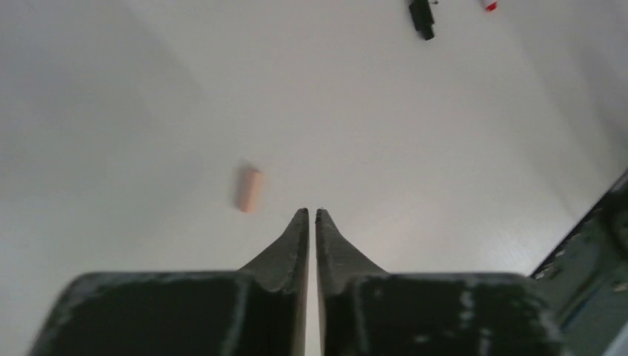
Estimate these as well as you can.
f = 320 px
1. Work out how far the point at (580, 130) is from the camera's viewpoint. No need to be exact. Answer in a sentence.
Along the camera's viewing axis, the point at (580, 130) is 13 in out.
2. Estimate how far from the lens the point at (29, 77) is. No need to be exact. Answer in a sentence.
The camera's distance to the point at (29, 77) comes out to 8 in.
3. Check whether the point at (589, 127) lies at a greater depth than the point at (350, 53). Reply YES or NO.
YES
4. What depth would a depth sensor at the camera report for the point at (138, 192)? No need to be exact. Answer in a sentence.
The distance from the camera to the point at (138, 192) is 8 in.
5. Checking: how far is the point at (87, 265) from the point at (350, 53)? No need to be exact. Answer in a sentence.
The direct distance between the point at (87, 265) and the point at (350, 53) works out to 10 in.
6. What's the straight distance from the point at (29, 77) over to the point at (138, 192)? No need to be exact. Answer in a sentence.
From the point at (29, 77) to the point at (138, 192) it is 4 in.
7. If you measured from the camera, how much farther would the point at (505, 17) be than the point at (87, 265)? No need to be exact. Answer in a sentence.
The point at (505, 17) is farther from the camera than the point at (87, 265) by 4 in.
